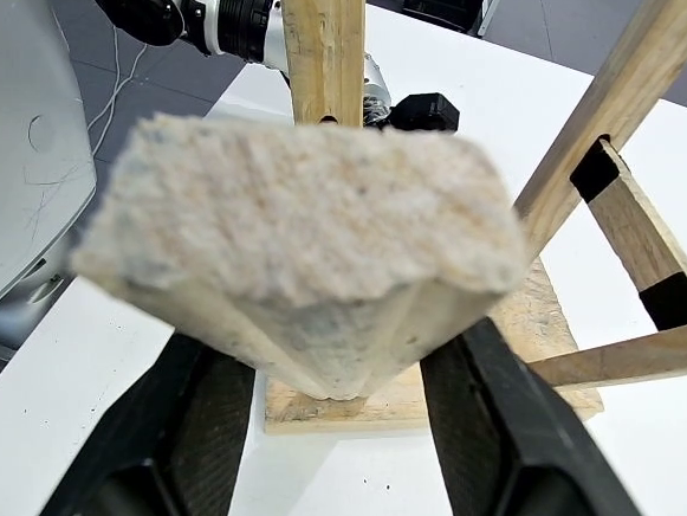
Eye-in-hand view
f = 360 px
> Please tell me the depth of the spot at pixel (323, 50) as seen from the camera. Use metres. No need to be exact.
0.17 m
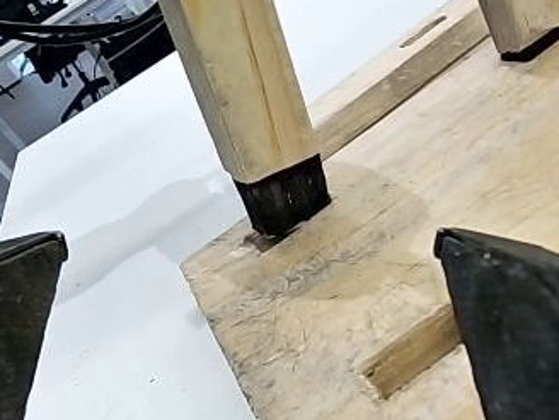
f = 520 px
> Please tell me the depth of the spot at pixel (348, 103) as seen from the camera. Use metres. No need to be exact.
0.27 m
